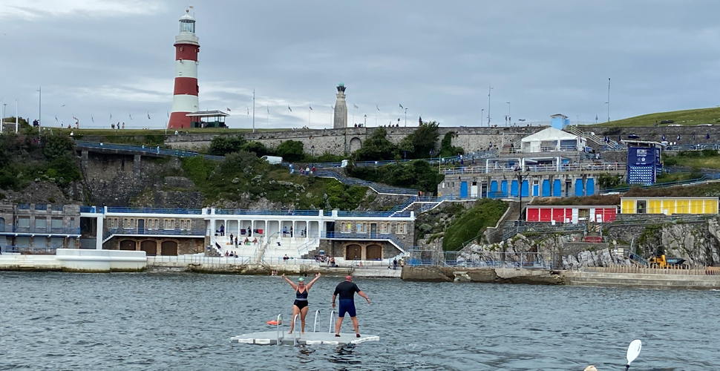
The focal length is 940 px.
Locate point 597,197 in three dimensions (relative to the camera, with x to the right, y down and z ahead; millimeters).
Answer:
(16870, 816, 66625)

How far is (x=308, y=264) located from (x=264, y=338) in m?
36.8

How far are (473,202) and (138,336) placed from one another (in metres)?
44.3

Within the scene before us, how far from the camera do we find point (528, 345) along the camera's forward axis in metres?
27.7

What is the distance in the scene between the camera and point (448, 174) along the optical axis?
253 feet

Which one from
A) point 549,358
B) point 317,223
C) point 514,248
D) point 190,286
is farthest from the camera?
point 317,223

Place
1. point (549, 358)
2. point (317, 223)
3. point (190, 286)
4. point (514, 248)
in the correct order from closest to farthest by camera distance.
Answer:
point (549, 358), point (190, 286), point (514, 248), point (317, 223)

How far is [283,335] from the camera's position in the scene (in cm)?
2602

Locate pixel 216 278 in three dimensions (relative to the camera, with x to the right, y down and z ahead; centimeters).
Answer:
(-885, 574, 5788)

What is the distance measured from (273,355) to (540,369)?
679 centimetres

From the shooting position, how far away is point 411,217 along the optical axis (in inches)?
2736

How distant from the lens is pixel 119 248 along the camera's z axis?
7312cm

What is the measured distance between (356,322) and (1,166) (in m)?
57.5

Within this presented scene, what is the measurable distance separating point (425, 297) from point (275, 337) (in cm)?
1945

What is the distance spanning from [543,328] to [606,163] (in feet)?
146

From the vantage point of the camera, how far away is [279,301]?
40.9 metres

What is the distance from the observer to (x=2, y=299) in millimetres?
39812

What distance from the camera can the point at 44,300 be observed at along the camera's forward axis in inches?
1571

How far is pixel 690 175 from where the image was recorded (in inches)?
2766

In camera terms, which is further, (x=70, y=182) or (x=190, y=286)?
(x=70, y=182)

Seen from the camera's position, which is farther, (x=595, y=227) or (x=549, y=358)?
(x=595, y=227)

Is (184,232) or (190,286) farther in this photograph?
(184,232)

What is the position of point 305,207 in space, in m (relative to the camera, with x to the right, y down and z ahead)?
(-4.45, 1.79, 76.69)
